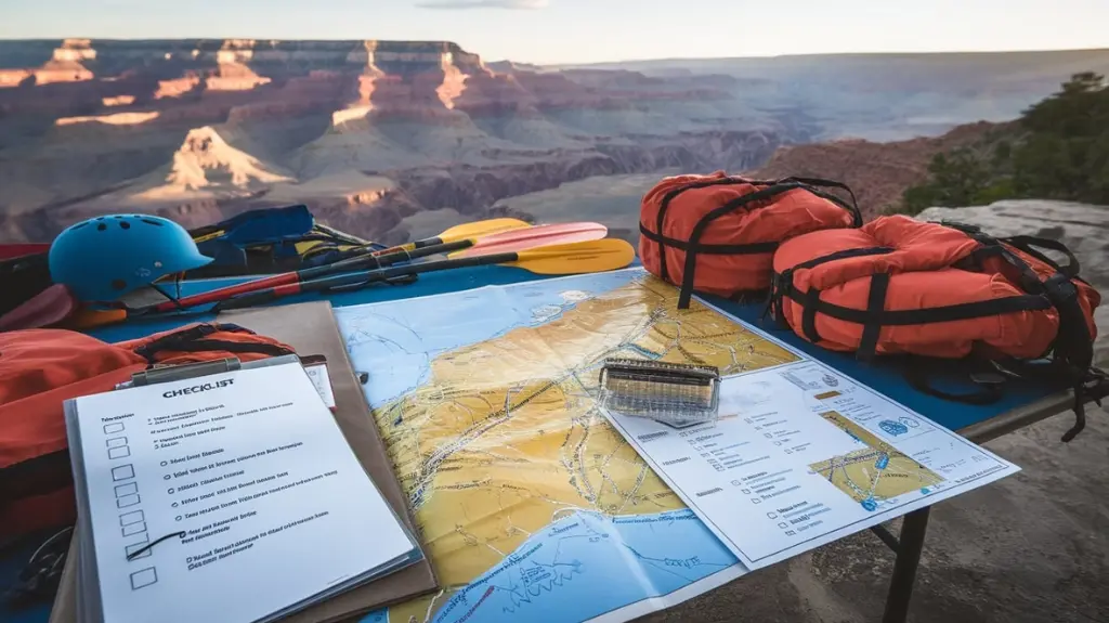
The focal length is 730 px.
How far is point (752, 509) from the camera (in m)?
0.72
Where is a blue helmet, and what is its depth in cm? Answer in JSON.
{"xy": [120, 255], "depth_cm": 116.8}
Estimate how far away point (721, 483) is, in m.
0.75
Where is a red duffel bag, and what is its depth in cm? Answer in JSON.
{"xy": [732, 228], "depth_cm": 116.2}
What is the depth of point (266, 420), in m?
0.74
